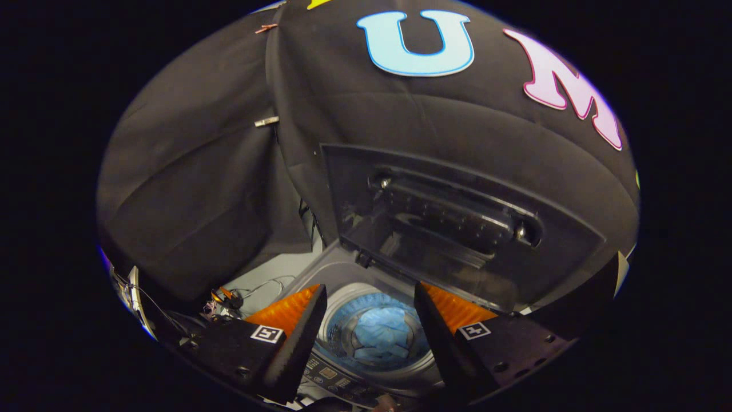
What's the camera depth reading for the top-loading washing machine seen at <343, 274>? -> I'd say 36.4 cm.
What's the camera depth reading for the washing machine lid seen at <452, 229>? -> I'd say 18.9 cm.
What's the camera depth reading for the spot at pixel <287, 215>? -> I'd say 97.9 cm.
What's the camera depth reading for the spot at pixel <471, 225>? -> I'd say 16.7 cm.
